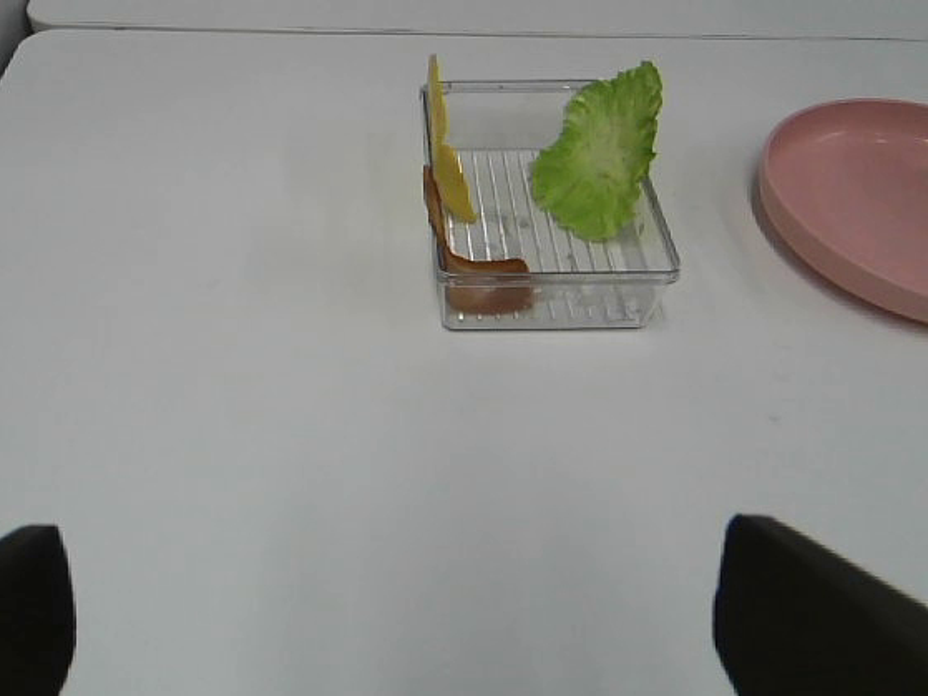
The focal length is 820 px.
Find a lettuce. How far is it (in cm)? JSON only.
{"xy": [596, 150], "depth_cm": 51.1}
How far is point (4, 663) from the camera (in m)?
0.101
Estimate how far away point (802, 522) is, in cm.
39.8
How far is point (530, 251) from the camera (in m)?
0.519
